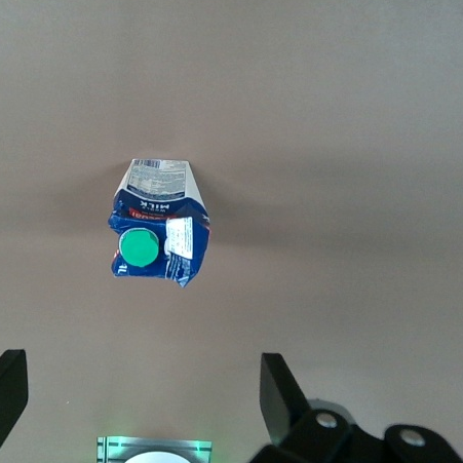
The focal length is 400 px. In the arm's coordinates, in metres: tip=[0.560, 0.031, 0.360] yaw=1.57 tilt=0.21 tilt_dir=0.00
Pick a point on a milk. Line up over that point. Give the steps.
Milk: at (156, 232)
Where the gripper would land: (158, 224)
Offset right in the picture: about -0.002 m
Offset up in the picture: about -0.008 m
Picture right, in the arm's axes = (cos(yaw), sin(yaw)) = (cos(1.57), sin(1.57)) = (0.001, 1.000)
Picture up, in the arm's axes = (-sin(yaw), cos(yaw)) = (-1.000, 0.001)
Move = offset right * picture right + offset up * picture up = -0.002 * (0.001, 1.000) + (-0.008) * (-1.000, 0.001) = (0.008, -0.002) m
Target = tip + move = (0.560, 0.031) + (0.008, -0.002) = (0.568, 0.029) m
Length of the move = sqrt(0.008^2 + (-0.002)^2) = 0.008 m
Lined up before moving (within 0.02 m)? 0.008 < 0.02, so yes
